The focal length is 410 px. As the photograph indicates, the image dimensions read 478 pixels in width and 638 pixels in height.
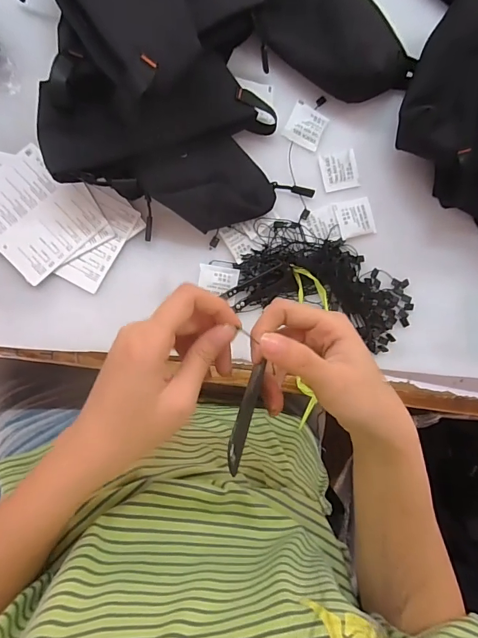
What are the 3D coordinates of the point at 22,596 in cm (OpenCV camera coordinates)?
(-14.1, 18.0, 26.5)

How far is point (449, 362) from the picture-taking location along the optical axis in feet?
1.49

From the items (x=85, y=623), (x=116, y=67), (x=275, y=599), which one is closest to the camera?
(x=85, y=623)

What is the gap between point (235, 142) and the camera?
40.2cm

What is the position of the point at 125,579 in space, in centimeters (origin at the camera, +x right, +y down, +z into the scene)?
(-7.0, 16.2, 25.3)

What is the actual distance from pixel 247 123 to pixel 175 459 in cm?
32.1

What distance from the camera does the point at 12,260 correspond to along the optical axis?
373mm

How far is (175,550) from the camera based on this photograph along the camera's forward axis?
29.1cm

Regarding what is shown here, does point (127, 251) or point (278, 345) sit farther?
point (127, 251)

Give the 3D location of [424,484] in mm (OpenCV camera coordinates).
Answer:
(138, 123, 303)

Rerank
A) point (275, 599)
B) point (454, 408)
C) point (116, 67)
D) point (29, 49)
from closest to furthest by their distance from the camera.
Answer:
point (275, 599)
point (116, 67)
point (29, 49)
point (454, 408)

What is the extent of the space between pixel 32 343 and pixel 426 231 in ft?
1.38

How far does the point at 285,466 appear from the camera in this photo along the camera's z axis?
397mm

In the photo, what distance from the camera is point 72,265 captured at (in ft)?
1.25

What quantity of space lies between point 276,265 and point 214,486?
214 millimetres

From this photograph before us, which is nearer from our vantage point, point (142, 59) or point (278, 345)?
point (278, 345)

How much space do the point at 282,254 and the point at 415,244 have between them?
15.1cm

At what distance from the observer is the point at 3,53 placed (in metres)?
0.38

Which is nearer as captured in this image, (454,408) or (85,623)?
(85,623)

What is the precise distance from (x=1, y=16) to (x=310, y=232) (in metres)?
0.35

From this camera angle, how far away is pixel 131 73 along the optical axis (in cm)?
28.6

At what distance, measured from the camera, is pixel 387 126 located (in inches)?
17.08

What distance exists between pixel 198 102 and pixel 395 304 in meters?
0.28
